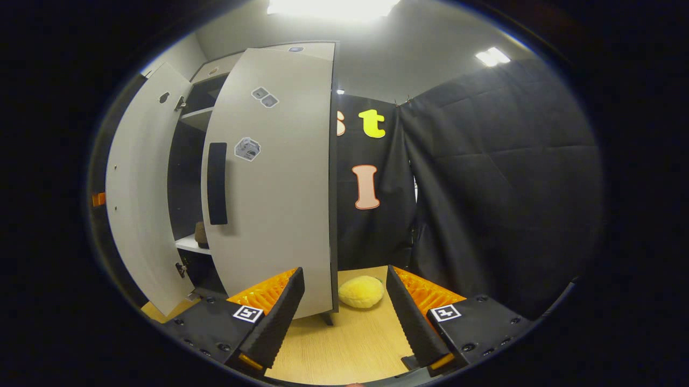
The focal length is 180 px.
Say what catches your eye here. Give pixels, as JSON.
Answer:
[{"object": "pale wooden floor", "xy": [350, 344]}]

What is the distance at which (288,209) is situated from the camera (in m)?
0.32

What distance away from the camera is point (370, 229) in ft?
3.58

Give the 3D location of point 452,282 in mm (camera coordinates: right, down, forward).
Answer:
(562, 508, 664)

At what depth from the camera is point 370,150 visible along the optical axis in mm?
1124

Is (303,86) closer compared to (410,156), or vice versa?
(303,86)

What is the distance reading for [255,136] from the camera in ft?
0.86

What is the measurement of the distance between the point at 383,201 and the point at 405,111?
81.6cm

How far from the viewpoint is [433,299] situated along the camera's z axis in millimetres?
81

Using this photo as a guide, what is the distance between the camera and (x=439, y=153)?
0.84m

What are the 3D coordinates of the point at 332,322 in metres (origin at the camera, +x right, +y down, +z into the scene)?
(-0.048, 0.509, 0.458)

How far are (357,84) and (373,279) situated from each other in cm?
152.3

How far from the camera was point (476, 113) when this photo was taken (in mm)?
569

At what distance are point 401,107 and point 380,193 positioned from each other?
82.6 centimetres

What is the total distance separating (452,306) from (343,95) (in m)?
1.46

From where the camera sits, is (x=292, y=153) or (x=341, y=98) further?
(x=341, y=98)

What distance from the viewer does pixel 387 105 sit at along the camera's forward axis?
1199mm

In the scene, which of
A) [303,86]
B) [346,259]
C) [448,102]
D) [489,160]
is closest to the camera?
[303,86]
